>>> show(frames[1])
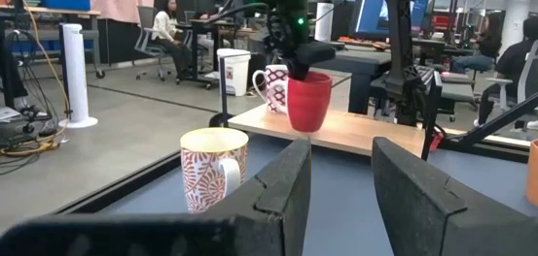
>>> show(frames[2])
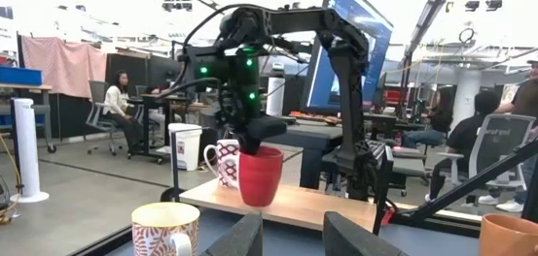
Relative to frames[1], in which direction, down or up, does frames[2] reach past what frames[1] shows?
Up.
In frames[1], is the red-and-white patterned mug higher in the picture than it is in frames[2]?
Yes.
